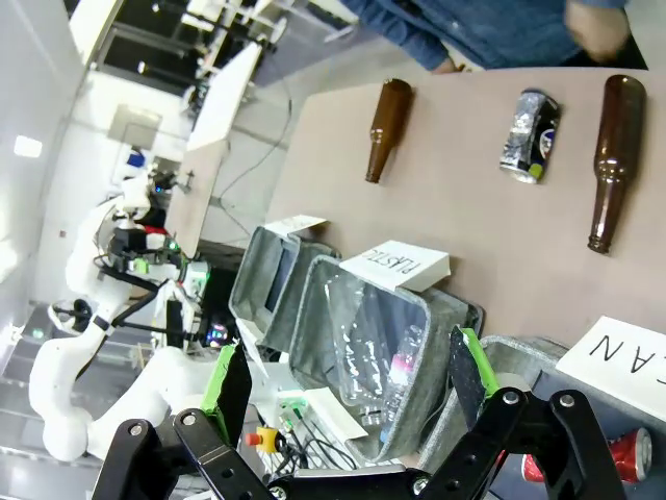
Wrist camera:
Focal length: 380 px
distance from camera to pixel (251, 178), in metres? 2.633 metres
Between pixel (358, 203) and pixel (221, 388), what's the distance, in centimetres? 63.7 centimetres
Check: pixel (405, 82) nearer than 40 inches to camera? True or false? True
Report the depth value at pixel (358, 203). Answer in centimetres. 72.9 centimetres
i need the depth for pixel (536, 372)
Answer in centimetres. 36.2 centimetres
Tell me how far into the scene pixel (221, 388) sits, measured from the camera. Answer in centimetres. 11.5 centimetres
